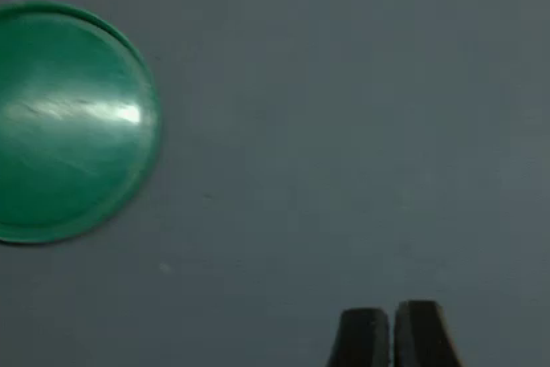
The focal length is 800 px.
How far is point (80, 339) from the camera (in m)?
0.282
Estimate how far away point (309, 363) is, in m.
0.288
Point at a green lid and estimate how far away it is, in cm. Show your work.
Pixel: (43, 107)
Edges: (43, 3), (43, 241)
Size in the image = 241 - 3 = 238 px
Physical size ~ 8.7 cm
Depth = focal length * physical size / size in the image = 800 * 8.7 / 238 = 29.2 cm
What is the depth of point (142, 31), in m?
0.303
